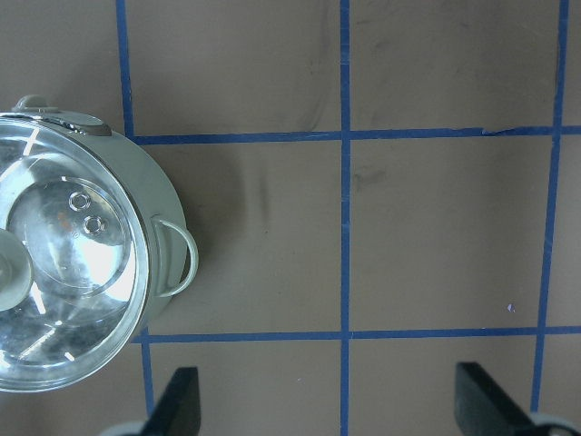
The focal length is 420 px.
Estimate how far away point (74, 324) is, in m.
0.41
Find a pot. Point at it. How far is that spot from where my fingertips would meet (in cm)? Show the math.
Where the fingertips would meet: pixel (324, 373), depth ≈ 16.0 cm
Pot: pixel (95, 240), depth ≈ 43.2 cm
Ahead = object depth - fingertip depth = 43.2 - 16.0 = 27.2 cm
Right of the fingertips ≈ -21.7 cm
Down from the fingertips ≈ -3.4 cm
Total distance = √(ahead² + right² + down²) = √(27.2² + (-21.7)² + (-3.4)²) = 35.0 cm
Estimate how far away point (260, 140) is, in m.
0.47
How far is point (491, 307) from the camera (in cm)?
50.5
